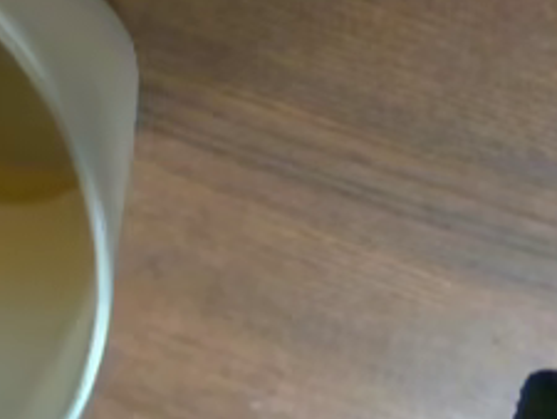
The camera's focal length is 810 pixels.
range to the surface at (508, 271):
28.4 centimeters
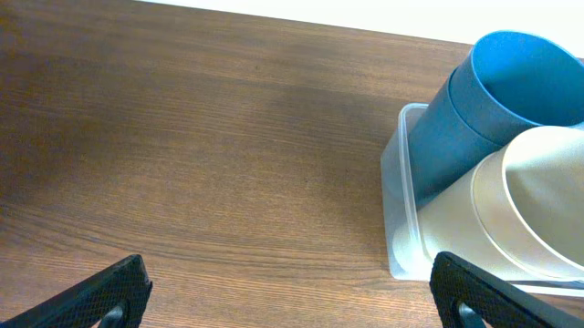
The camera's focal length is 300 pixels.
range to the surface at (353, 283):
33.1 centimeters
